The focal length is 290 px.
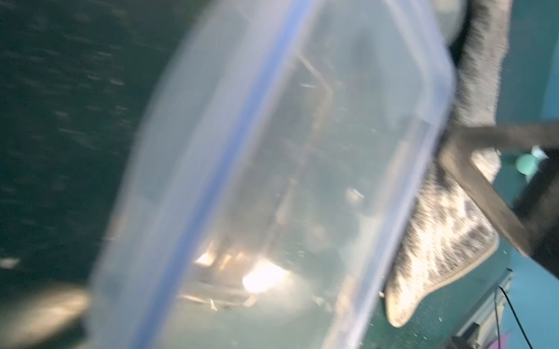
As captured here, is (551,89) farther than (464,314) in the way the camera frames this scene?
Yes

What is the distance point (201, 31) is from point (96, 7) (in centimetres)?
3.0

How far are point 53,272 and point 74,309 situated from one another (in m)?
0.01

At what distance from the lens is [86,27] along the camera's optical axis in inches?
3.42

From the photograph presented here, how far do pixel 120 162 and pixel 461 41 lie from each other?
10.07 inches

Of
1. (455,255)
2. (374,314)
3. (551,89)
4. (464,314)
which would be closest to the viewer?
(374,314)

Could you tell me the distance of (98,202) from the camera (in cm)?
9.8

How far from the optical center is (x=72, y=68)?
0.09 m

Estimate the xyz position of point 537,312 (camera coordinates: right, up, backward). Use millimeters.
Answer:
(484, -242, -501)

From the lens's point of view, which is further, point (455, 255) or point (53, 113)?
point (455, 255)

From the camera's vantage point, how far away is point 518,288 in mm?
521

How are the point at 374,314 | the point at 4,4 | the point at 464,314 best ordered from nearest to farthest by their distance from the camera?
the point at 4,4 < the point at 374,314 < the point at 464,314

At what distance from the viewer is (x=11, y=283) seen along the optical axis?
0.09m

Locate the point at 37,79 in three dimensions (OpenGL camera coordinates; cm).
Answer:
(-6.4, 2.4, -8.3)

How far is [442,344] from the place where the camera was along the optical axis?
0.36m

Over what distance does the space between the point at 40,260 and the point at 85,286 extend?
0.01 m

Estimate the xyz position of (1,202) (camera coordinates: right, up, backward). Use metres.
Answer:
(-0.073, -0.007, -0.084)

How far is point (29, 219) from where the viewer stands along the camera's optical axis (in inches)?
3.48

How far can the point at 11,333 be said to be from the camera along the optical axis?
0.300 ft

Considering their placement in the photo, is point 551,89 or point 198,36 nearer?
point 198,36

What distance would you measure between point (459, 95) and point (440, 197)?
0.08 m

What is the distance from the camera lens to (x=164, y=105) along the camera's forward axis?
103 mm
